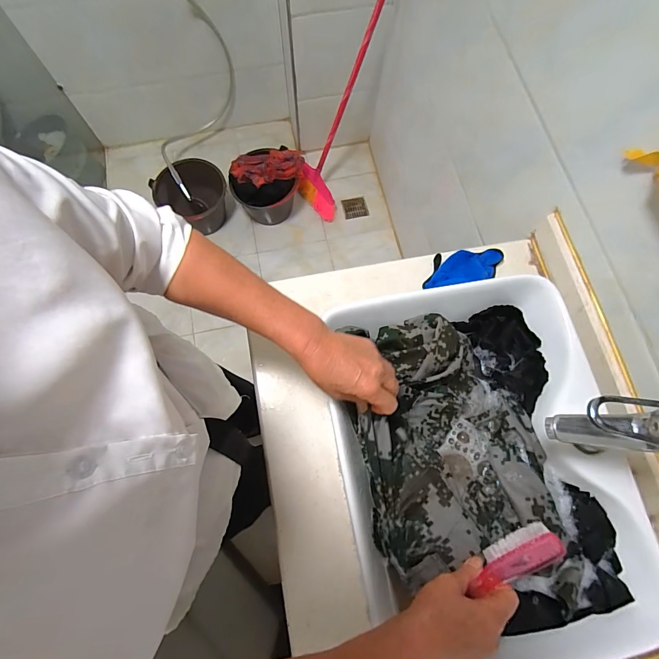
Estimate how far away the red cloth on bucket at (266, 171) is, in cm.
139.1
